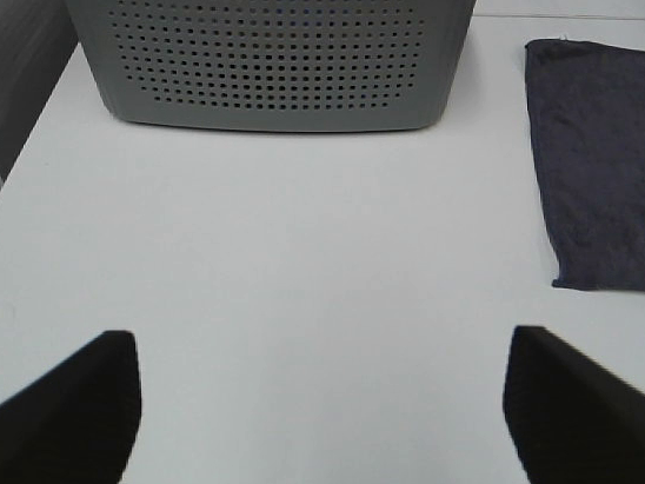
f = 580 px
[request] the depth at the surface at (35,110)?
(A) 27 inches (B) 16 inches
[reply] (A) 27 inches
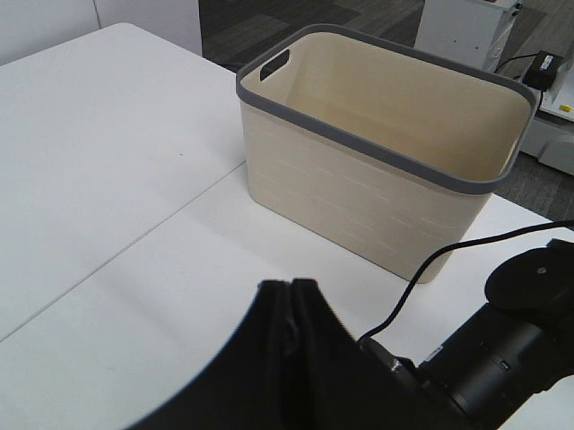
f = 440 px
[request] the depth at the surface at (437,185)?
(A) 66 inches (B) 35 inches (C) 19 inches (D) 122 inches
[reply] (C) 19 inches
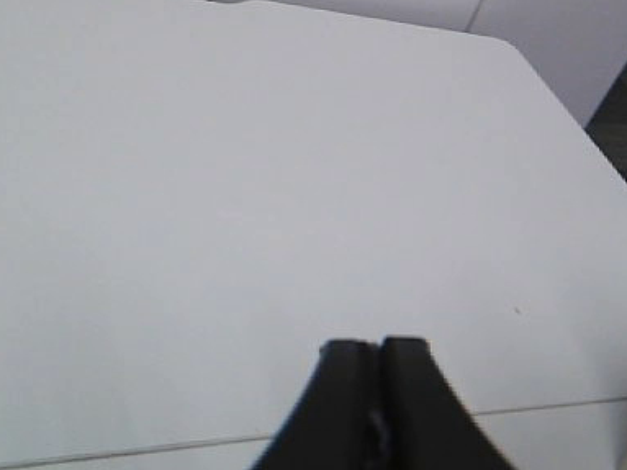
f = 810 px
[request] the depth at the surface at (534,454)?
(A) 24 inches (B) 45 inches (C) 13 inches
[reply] (A) 24 inches
